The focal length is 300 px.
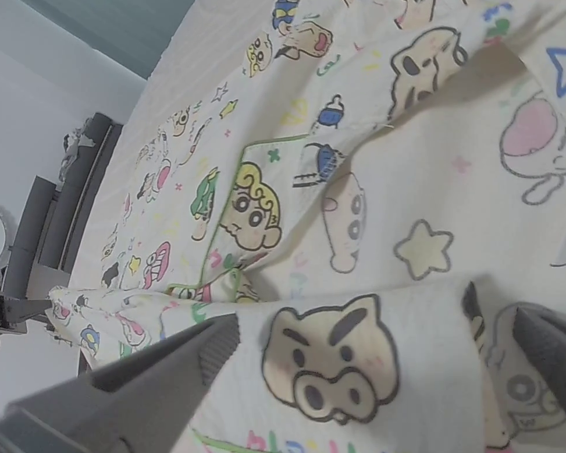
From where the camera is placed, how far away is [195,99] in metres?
0.416

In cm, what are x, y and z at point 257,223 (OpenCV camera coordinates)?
(-1.5, -0.1, 18.1)

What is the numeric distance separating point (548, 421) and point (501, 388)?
18mm

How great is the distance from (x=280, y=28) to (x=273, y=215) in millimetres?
182

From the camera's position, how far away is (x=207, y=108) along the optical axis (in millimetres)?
339

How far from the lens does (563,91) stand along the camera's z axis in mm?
63

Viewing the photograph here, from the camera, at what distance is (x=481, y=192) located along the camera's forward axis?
3.78 inches

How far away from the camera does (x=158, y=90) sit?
751 millimetres

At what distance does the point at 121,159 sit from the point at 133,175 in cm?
32.6

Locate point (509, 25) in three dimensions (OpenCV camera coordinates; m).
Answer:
(0.072, -0.065, 0.066)

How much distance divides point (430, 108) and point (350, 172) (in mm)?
48

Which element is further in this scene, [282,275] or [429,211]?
[282,275]

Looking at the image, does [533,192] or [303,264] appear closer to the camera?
[533,192]

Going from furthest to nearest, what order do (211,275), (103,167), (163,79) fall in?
(103,167), (163,79), (211,275)

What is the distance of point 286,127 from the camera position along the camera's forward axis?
198mm

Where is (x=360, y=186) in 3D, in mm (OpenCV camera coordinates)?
(35, -18, 133)

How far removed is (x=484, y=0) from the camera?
102mm

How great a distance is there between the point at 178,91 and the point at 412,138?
0.535 m

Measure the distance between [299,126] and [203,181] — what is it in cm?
12.7

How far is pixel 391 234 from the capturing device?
11.2cm

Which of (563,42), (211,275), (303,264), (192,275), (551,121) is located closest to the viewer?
(563,42)

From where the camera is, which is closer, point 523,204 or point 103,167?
point 523,204

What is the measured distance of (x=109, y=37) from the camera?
1914 mm
